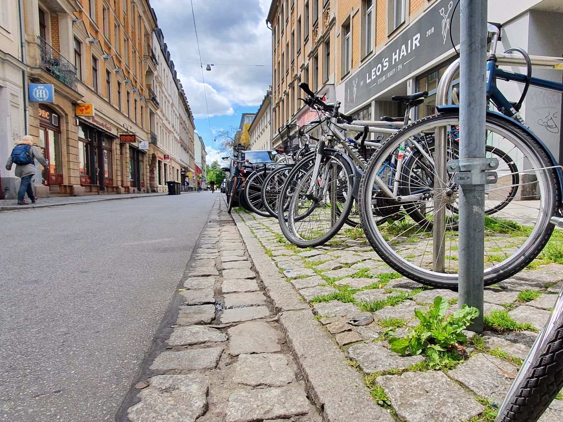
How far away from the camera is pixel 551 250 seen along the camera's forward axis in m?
2.89

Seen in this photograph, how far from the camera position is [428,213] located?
2.47 m

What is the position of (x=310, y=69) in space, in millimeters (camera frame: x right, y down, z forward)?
(1637, -7778, 21316)

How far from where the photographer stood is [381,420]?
1.11 metres

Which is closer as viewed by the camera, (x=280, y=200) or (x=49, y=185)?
(x=280, y=200)

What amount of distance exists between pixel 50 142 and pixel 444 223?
18860 mm

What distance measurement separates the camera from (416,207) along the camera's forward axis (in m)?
2.59

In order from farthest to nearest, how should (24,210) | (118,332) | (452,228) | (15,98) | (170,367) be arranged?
(15,98) > (24,210) > (452,228) > (118,332) > (170,367)

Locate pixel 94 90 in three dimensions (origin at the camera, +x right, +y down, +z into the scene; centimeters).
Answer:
(-1004, -647, 2160)

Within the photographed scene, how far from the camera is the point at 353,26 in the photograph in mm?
14556

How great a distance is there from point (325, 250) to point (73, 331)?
2239 mm

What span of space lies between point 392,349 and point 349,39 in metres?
15.9

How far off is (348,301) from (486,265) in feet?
2.90

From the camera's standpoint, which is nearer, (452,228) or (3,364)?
(3,364)

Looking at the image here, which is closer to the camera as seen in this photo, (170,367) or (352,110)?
(170,367)

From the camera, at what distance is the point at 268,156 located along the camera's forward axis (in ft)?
39.7

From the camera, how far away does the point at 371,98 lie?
1276 centimetres

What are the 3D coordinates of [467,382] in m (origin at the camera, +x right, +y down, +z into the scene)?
(0.62, 0.57, 1.25)

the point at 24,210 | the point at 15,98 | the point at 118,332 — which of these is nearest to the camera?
the point at 118,332

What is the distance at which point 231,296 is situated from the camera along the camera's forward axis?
2.58 m

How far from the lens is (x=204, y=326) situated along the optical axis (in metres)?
2.06

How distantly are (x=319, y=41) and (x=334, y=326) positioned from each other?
63.9 ft

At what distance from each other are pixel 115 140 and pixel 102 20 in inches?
286
